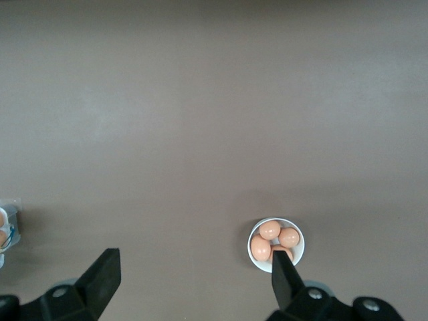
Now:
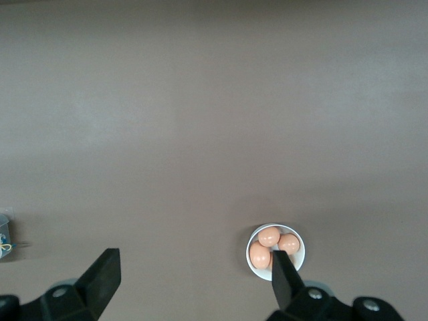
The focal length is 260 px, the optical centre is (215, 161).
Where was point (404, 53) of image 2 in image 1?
[404, 54]
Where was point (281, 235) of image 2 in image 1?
[282, 228]
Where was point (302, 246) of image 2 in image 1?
[302, 239]
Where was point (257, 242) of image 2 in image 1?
[258, 235]
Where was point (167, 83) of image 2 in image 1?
[173, 80]
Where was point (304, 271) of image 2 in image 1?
[304, 264]
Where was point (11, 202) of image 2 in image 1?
[19, 193]
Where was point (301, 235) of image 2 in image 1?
[301, 229]
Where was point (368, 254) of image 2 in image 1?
[366, 249]
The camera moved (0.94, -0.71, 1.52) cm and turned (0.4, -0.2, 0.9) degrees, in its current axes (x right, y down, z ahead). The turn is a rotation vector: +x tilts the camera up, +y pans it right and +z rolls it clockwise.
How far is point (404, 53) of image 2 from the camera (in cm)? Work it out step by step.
Match in image 1: (404, 54)
Lens distortion: small
Corrected for the turn = (404, 54) rotated by (-0.4, 0.2, -0.9) degrees = (403, 53)
Parallax in x = 403 - 404 = -1 px, too small to triangulate
Estimated depth ≈ 52.3 cm
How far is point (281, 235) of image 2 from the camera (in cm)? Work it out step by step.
Match in image 1: (282, 228)
Lens distortion: small
Corrected for the turn = (282, 228) rotated by (-0.4, 0.2, -0.9) degrees = (284, 229)
Parallax in y = 229 - 235 = -6 px, too small to triangulate
Estimated depth ≈ 54.8 cm
